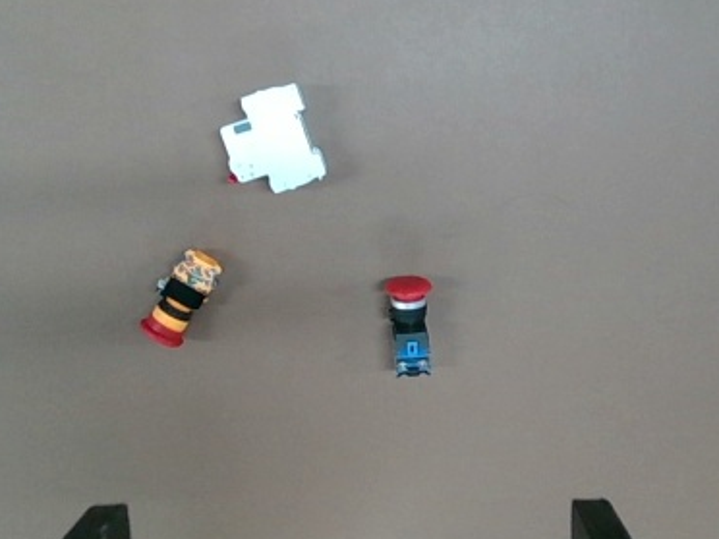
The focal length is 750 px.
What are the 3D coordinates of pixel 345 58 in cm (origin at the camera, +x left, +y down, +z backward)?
(1.1, -16.8, -59.0)

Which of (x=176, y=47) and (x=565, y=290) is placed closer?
(x=176, y=47)

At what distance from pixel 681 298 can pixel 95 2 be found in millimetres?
540

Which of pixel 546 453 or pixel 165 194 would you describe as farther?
pixel 546 453

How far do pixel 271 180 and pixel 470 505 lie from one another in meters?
0.349

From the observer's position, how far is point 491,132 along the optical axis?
60.4cm

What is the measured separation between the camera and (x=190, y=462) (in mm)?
675

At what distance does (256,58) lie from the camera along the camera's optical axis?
590mm

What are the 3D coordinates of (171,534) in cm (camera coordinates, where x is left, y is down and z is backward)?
(16.9, 23.9, -69.2)

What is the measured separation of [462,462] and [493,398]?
0.067 m

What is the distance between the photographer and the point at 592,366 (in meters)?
0.655

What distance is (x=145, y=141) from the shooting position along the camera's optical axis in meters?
0.605

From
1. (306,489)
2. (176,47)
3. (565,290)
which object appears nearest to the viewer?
(176,47)

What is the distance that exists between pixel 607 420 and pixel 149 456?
1.341 ft

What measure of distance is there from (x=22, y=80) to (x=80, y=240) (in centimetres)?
13.3

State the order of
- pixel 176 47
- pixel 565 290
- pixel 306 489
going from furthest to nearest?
1. pixel 306 489
2. pixel 565 290
3. pixel 176 47

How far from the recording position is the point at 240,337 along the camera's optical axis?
0.646 metres

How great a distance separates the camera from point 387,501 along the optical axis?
686 mm

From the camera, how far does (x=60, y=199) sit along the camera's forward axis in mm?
616

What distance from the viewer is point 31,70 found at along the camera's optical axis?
591 mm

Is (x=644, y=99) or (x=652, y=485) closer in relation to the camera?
(x=644, y=99)

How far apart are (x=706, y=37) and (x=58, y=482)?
0.670m

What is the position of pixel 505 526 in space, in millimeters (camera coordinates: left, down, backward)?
(-136, 238, -693)
